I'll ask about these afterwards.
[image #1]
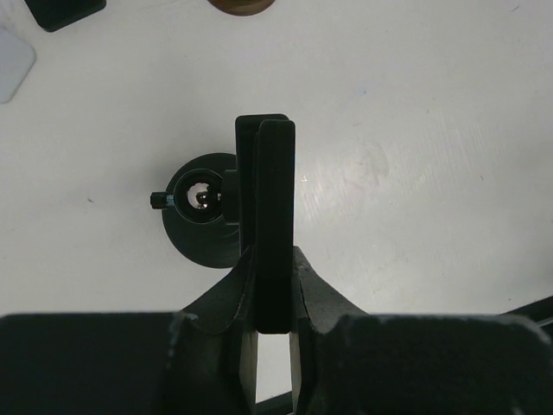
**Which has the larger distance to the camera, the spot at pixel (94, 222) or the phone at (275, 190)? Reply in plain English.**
The spot at pixel (94, 222) is further.

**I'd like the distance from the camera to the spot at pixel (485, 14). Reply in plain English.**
Depth: 385mm.

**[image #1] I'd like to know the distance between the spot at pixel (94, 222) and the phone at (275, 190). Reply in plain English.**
309mm or so.

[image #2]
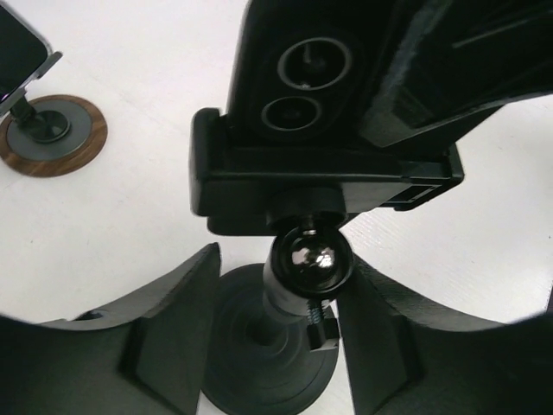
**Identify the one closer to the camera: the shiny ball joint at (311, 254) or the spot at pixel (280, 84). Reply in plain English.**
Should be the spot at pixel (280, 84).

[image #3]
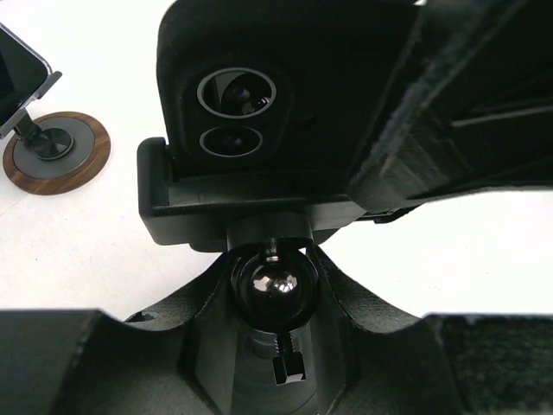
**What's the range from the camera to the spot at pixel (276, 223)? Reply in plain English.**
96mm.

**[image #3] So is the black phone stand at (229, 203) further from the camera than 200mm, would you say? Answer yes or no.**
No.

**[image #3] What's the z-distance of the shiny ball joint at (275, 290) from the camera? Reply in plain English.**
I'd say 96mm.

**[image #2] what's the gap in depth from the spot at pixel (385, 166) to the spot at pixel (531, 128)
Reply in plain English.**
I'd say 300mm.

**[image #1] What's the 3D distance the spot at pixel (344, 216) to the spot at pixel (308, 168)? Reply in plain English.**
That's roughly 67mm.

